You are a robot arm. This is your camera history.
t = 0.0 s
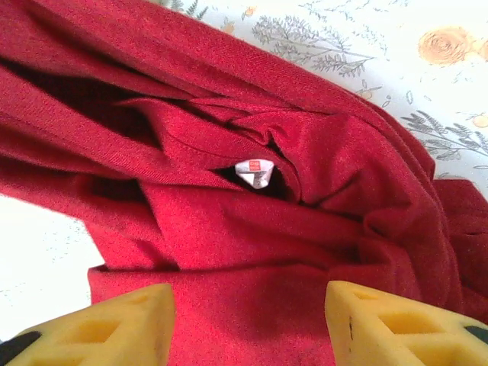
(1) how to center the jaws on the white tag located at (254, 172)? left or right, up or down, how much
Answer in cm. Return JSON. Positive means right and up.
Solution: {"right_cm": 0.4, "up_cm": 0.3}
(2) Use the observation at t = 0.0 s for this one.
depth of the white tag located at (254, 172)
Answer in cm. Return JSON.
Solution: {"result_cm": 17.6}
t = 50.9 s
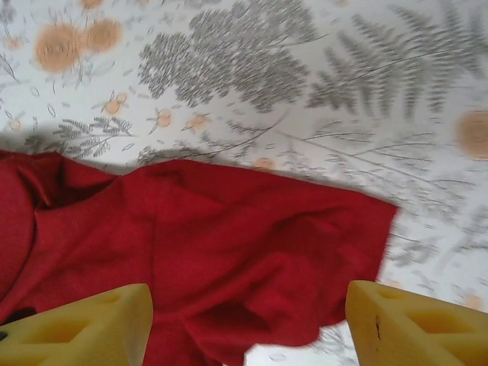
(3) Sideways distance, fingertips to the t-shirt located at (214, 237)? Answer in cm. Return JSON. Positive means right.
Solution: {"right_cm": -2.4}
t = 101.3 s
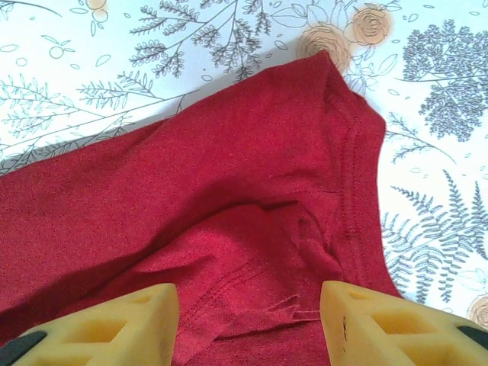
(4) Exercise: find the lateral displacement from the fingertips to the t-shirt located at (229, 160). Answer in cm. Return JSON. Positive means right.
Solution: {"right_cm": -1.1}
